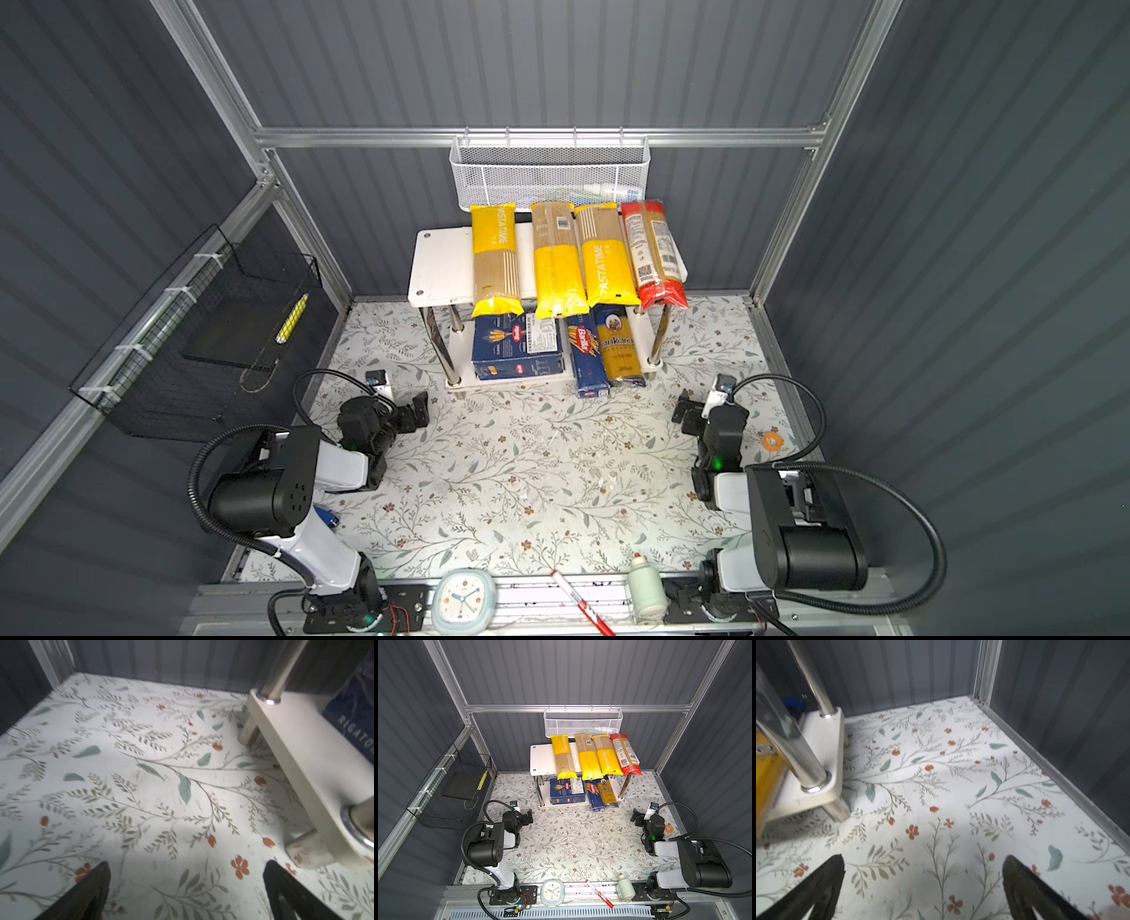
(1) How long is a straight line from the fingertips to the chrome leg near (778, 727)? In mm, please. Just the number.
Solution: 141
